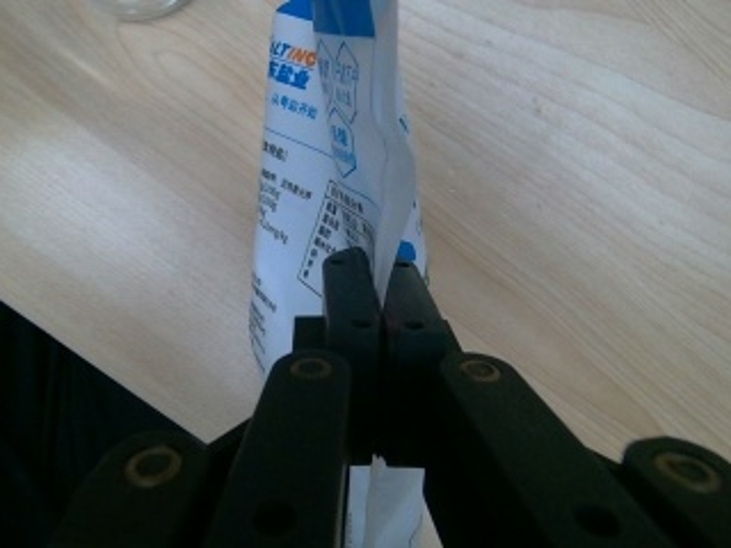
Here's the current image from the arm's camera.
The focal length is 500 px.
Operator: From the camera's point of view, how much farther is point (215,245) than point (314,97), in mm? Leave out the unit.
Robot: 103
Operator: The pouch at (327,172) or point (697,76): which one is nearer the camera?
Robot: pouch at (327,172)
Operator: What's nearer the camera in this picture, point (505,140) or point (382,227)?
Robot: point (382,227)
